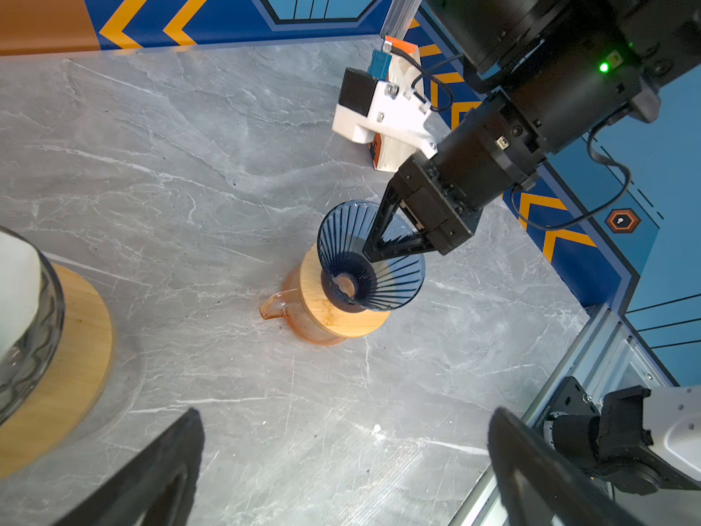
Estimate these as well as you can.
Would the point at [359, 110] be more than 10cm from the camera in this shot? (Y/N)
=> Y
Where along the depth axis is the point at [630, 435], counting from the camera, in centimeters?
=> 30.9cm
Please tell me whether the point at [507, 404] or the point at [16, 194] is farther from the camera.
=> the point at [507, 404]
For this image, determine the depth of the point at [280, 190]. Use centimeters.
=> 42.0cm
